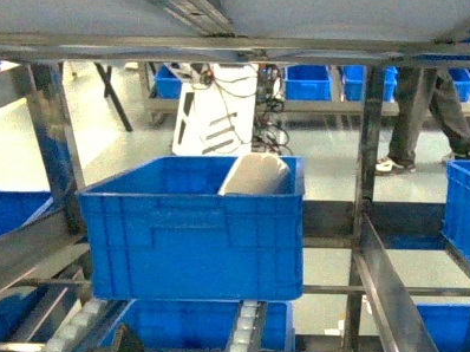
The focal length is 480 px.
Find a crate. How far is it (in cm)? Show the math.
Position in the image: (170, 240)
Endpoints: (87, 227), (301, 229)
Size in pixels = √((301 - 87)² + (229 - 227)²) = 214 px
Real size ≈ 30.1 cm
Distance = focal length × real size / size in pixels = 480 × 30.1 / 214 = 67.5 cm
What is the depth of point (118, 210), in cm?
65.6
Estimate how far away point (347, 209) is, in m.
1.08
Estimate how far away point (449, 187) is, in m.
1.03
